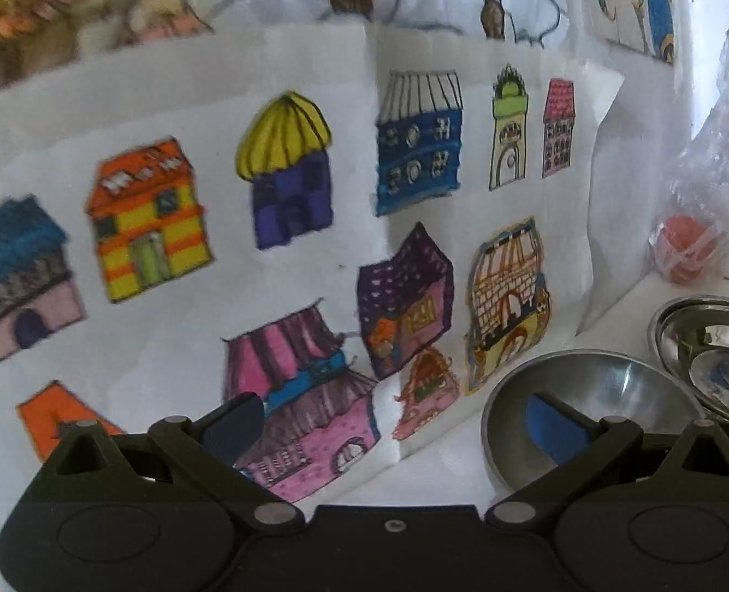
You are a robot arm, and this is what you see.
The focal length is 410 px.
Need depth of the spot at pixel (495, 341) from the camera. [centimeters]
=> Around 24.5 cm.
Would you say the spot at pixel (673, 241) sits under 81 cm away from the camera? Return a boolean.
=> True
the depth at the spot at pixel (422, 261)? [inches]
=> About 7.7 in from the camera.
